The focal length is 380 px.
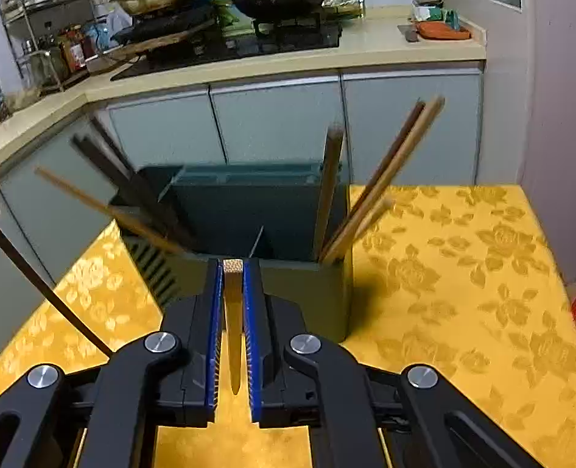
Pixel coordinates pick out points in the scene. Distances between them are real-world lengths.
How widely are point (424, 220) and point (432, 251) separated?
0.064m

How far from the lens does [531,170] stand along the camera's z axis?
26.74 inches

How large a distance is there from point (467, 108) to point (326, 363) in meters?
0.997

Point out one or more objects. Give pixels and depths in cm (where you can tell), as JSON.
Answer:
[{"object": "tabletop", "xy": [448, 267], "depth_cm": 41.5}, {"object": "dark chopstick", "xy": [47, 286]}, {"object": "utensil holder", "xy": [248, 206], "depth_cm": 32.6}, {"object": "pale bamboo chopstick", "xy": [234, 328]}]

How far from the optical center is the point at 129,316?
16.59 inches

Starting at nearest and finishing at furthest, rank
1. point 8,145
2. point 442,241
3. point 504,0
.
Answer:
1. point 442,241
2. point 504,0
3. point 8,145

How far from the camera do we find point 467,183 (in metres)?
1.027

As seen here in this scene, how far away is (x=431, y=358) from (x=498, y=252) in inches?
6.87

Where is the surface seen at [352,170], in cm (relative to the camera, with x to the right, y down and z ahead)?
(18.7, -17.7, 106.4)

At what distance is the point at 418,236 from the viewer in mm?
464

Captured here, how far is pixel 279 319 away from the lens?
0.316 feet

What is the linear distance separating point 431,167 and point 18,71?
1.522 m

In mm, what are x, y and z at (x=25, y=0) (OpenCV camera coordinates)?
(-934, -825, 907)

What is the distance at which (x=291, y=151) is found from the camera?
105.4 centimetres

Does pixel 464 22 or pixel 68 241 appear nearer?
pixel 464 22

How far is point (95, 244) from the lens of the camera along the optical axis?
0.548 metres

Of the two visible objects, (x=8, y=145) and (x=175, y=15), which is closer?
(x=8, y=145)

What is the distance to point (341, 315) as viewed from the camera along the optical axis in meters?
0.336
